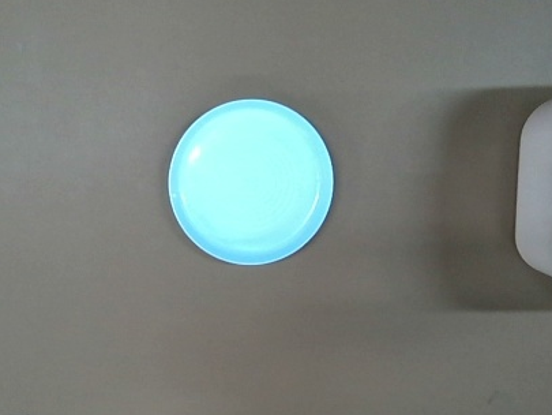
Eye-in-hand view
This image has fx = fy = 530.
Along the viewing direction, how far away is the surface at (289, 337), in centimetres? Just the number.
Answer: 63.6
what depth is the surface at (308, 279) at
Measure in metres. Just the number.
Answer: 0.634
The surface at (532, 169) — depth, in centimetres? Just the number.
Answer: 59.6
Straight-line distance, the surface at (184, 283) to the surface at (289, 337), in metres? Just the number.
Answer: 0.143
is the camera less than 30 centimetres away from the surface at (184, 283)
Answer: No.
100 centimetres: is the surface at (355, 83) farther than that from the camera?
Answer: No.
